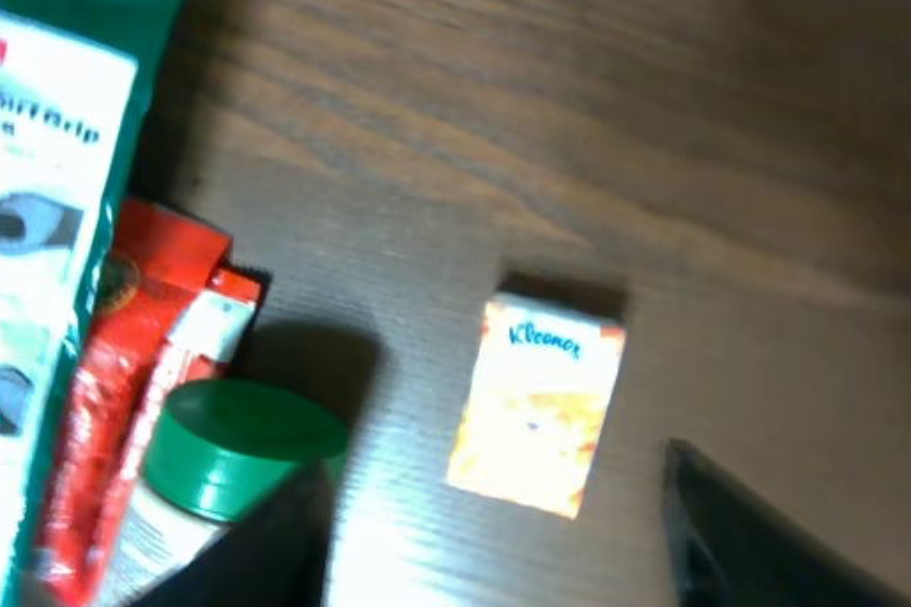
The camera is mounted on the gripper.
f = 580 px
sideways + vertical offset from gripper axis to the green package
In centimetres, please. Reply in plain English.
Adjust 14.0 centimetres left and 6.8 centimetres up.
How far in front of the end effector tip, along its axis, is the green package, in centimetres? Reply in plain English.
12.5 centimetres or so.
